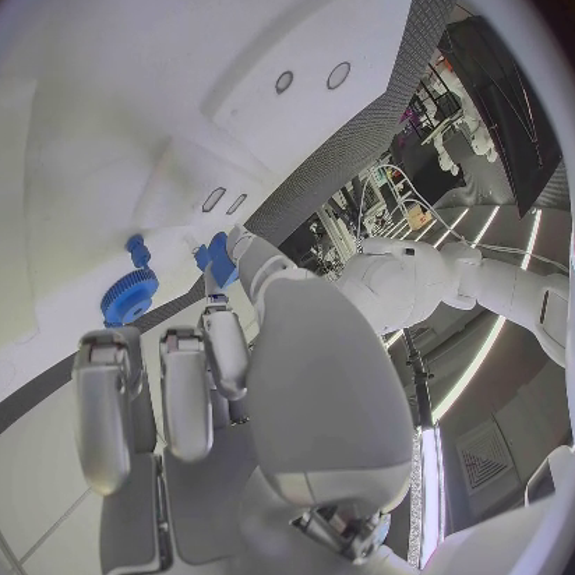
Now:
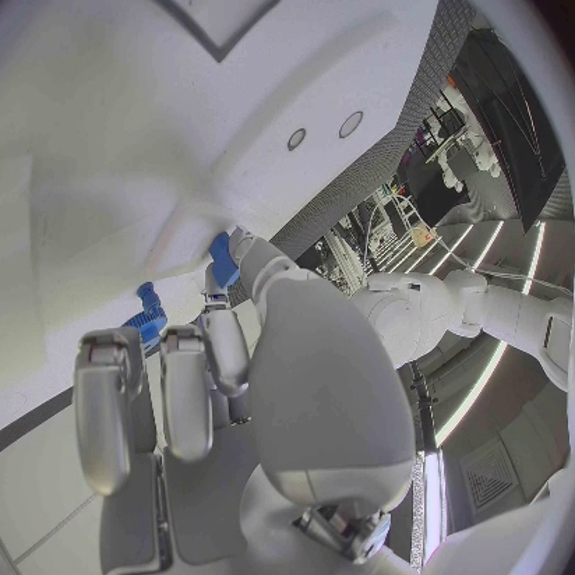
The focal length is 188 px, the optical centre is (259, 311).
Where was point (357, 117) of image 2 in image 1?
[345, 69]
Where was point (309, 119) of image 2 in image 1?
[296, 62]
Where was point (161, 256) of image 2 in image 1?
[150, 203]
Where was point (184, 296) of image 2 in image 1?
[176, 259]
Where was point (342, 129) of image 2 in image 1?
[330, 79]
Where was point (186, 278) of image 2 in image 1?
[177, 235]
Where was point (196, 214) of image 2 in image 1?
[185, 157]
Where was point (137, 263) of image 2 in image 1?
[126, 208]
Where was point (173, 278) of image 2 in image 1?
[164, 231]
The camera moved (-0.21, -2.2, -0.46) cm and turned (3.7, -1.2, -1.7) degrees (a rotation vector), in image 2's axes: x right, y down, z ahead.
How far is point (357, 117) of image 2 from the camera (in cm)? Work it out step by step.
Match in image 1: (345, 69)
Lens distortion: too large to triangulate
Depth by eye ≈ 9.3 cm
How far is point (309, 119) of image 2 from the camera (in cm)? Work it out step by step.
Match in image 1: (296, 62)
Lens distortion: too large to triangulate
Depth by eye ≈ 7.8 cm
